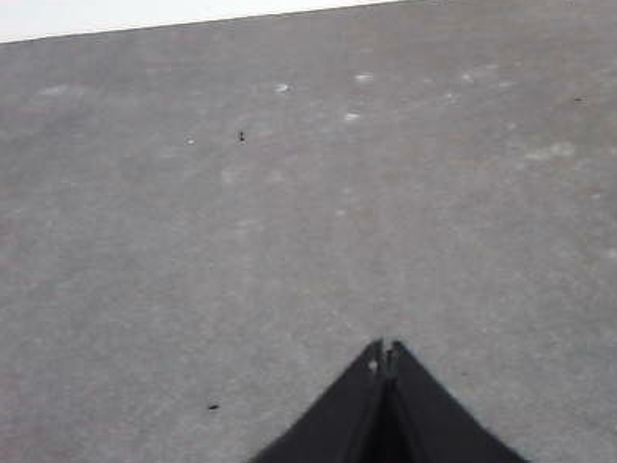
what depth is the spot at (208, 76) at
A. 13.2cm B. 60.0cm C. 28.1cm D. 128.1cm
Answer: B
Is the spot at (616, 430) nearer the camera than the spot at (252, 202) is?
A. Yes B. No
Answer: A
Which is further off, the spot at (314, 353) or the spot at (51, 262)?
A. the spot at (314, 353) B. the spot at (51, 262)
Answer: B
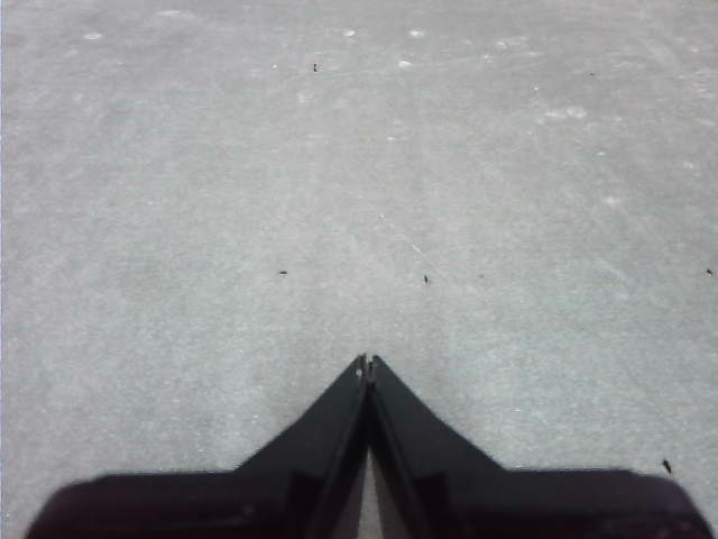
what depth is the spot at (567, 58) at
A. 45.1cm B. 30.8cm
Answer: A
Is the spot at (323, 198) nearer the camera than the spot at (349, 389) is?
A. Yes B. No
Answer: B
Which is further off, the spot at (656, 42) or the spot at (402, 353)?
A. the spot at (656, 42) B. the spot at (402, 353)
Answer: A
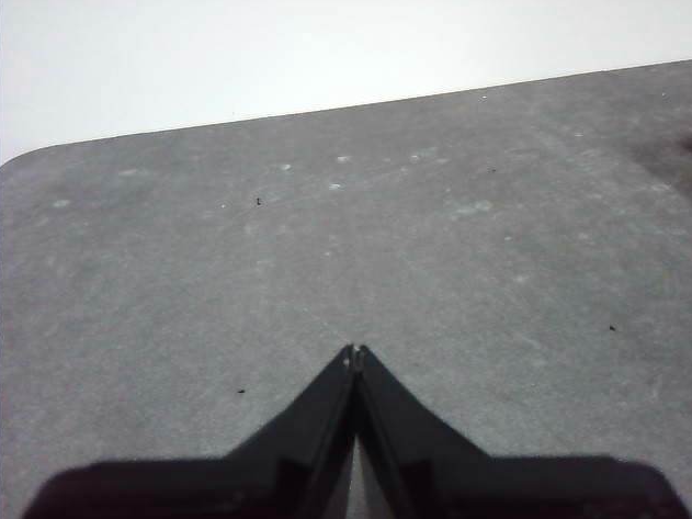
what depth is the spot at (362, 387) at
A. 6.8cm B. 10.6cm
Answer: B
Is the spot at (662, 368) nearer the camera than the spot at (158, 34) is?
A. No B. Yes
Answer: B
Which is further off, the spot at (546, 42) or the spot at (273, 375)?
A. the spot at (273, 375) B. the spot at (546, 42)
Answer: B
